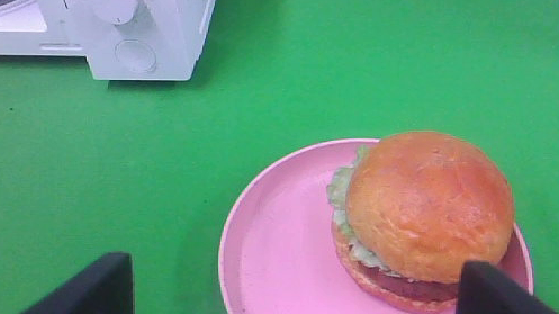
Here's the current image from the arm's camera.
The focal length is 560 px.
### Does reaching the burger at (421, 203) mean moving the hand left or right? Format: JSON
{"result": "right"}

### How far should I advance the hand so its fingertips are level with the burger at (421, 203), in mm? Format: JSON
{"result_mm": 184}

